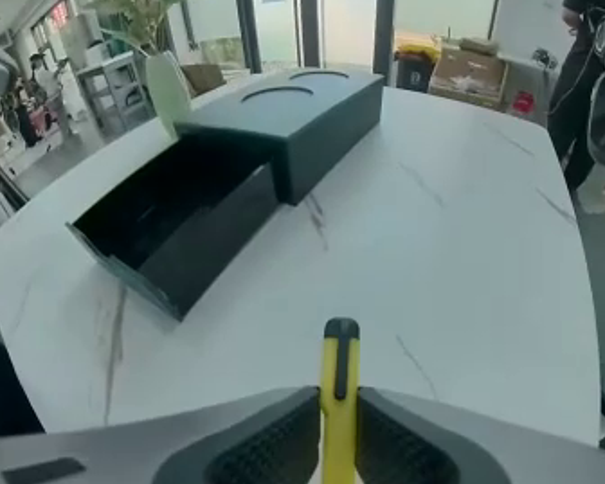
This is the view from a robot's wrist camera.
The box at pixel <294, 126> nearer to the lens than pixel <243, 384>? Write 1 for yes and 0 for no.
0
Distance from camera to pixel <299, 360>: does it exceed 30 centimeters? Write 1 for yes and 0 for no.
0
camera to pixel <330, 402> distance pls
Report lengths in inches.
4.3 inches, roughly.
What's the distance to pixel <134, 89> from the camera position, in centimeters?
Depth: 280.6 centimeters.
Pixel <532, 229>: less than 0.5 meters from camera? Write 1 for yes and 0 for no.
1
